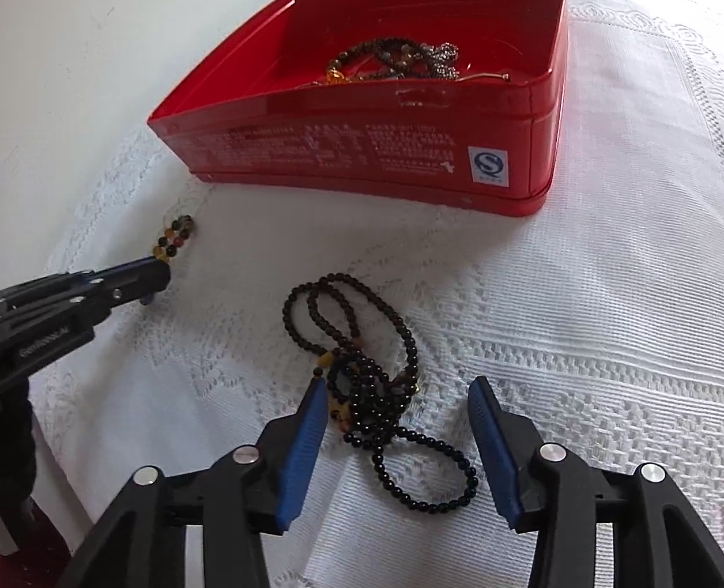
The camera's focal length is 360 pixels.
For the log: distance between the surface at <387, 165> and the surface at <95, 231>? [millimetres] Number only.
356

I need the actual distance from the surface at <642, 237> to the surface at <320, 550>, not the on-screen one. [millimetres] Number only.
183

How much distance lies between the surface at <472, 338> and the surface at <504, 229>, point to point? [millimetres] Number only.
50

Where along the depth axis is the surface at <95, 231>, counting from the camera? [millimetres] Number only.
314

